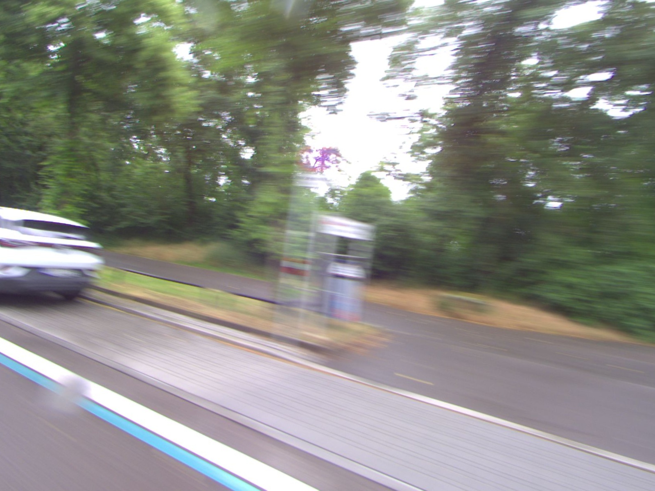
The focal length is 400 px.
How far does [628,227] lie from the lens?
12797 mm

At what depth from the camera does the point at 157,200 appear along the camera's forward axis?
2007 cm

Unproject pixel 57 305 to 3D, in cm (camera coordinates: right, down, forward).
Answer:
(-496, 107, 718)

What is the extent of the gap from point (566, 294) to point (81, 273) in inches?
457

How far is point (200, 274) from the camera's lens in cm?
1344

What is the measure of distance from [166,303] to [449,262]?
9436 millimetres

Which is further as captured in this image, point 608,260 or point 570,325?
point 608,260

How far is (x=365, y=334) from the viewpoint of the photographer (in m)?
7.48

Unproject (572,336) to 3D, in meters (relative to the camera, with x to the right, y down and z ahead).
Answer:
(5.96, 2.13, 10.07)

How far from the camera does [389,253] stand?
518 inches

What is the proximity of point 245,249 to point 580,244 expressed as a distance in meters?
11.9

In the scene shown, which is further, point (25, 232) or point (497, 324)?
point (497, 324)

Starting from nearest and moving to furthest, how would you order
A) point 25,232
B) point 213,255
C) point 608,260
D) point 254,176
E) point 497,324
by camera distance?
1. point 25,232
2. point 497,324
3. point 608,260
4. point 213,255
5. point 254,176

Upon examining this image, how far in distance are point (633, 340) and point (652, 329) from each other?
1.22 m

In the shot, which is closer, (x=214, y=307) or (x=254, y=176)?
(x=214, y=307)

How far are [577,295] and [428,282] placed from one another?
4.13m

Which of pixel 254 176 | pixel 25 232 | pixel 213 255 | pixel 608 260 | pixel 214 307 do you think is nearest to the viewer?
pixel 25 232

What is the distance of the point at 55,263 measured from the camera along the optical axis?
666cm

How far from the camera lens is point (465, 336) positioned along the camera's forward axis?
8482 mm

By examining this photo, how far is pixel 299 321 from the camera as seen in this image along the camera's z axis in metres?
7.24

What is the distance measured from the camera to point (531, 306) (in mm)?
11882

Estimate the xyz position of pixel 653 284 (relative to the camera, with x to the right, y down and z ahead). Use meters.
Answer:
(8.72, 1.01, 11.18)

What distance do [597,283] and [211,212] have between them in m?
15.6
